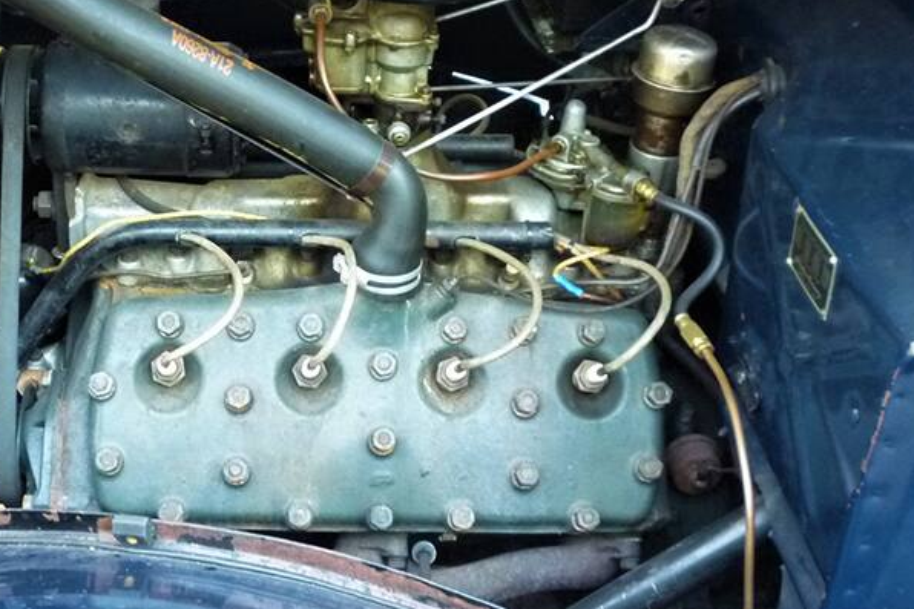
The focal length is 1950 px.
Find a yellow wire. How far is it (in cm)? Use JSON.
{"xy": [143, 218], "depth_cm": 167.4}
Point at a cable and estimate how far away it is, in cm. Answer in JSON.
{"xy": [345, 304], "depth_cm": 157.9}
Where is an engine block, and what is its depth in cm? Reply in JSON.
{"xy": [350, 418], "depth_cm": 161.5}
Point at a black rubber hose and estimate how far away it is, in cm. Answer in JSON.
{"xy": [206, 82], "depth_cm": 145.3}
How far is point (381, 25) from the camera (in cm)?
162.7
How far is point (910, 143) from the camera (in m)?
1.435
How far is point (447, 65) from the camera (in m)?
1.882
